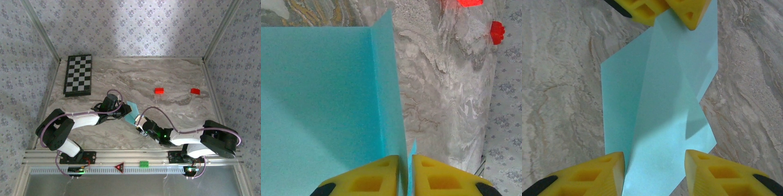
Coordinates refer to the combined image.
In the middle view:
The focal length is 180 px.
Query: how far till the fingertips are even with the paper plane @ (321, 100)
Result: Approximately 1.3 inches
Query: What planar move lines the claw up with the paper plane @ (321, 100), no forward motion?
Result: 2.1 inches left / 0.8 inches up
